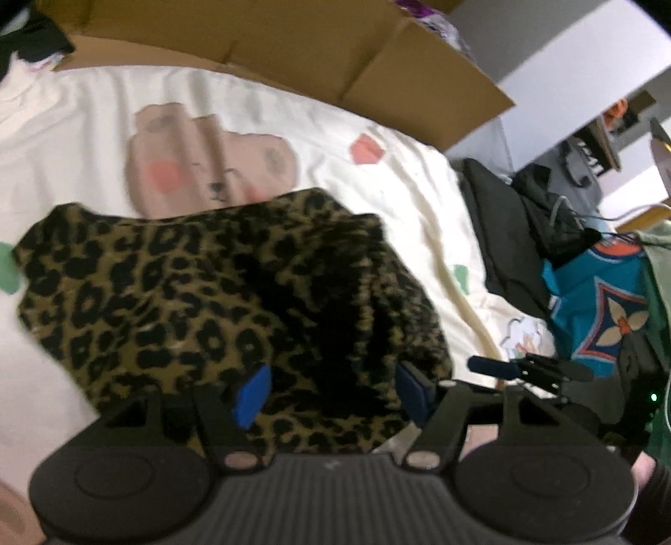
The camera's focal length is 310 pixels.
**Depth estimate for the surface at (429,167), please.
A: 25.6 cm
B: 13.7 cm
C: 89.8 cm
D: 48.0 cm**
D

**Identify whichever of the surface at (230,306) and the surface at (142,73) lies farther from the camera.
A: the surface at (142,73)
B: the surface at (230,306)**
A

**depth from camera for the surface at (584,217)
A: 68.0 cm
B: 127.1 cm**
A

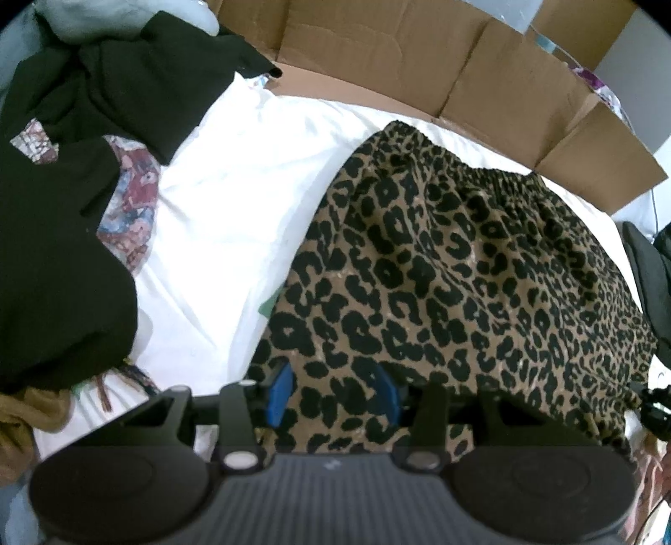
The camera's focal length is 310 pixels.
**Depth estimate for the surface at (426,75), please.
A: 40.2 cm
B: 9.2 cm
C: 84.1 cm
D: 19.2 cm**
A

**Identify whichever of the surface at (483,95) and the surface at (90,240) lies farther from the camera.
A: the surface at (483,95)
B: the surface at (90,240)**
A

**depth from camera for the surface at (412,494)
A: 4.7 cm
B: 2.0 cm
C: 7.3 cm
D: 3.0 cm**
A

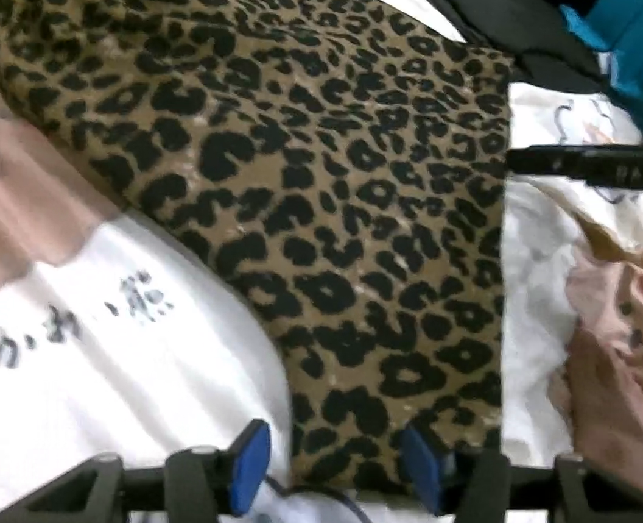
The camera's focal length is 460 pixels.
**Depth estimate for the surface at (265,294), please.
A: 3.3 cm
B: 6.0 cm
C: 20.1 cm
D: 11.0 cm**
C

**Identify whichever of the surface at (270,266) and the surface at (385,175) lies farther from the camera.
A: the surface at (385,175)
B: the surface at (270,266)**
A

**depth from camera for the surface at (472,280)
A: 25.0 cm
B: 118.9 cm
C: 54.6 cm
D: 11.5 cm**
A

